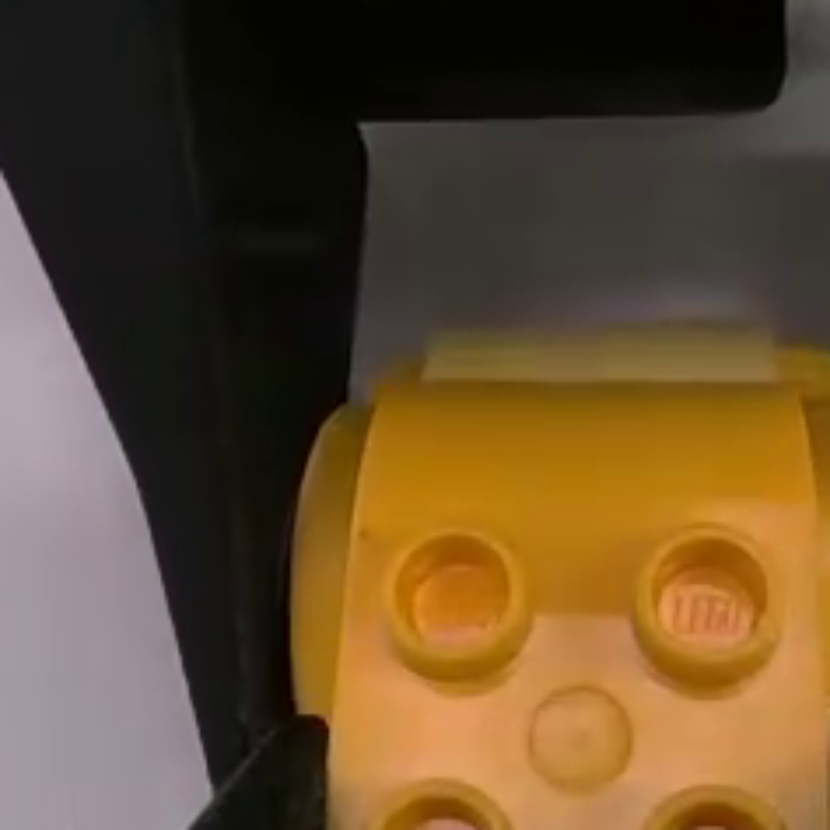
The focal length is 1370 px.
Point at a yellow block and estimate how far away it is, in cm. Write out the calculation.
Pixel: (593, 593)
Endpoints: (334, 726), (828, 726)
Apparent size = 828 - 334 = 494 px
Real size ~ 3.1 cm
Distance = focal length * real size / apparent size = 1370 * 3.1 / 494 = 8.6 cm
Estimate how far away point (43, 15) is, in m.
0.100
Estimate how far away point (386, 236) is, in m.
0.171
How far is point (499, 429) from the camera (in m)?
0.097
